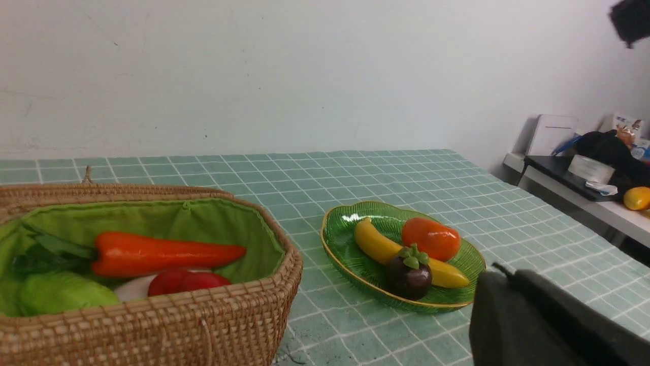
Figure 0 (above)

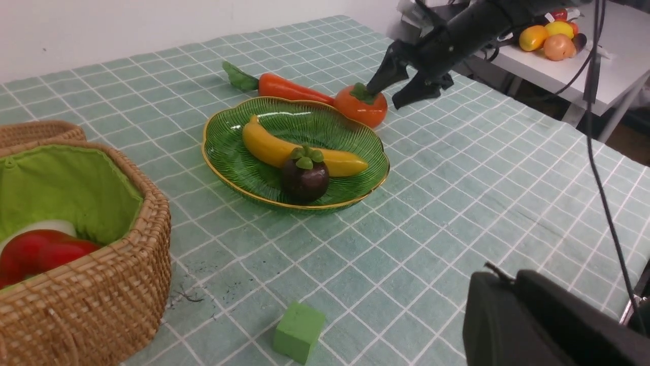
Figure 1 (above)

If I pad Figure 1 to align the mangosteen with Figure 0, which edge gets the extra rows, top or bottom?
Top.
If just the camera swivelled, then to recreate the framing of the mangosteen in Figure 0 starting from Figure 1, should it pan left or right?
Left.
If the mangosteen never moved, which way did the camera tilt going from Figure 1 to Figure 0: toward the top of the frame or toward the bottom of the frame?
Toward the top of the frame.
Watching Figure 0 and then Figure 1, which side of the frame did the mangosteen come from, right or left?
Right.
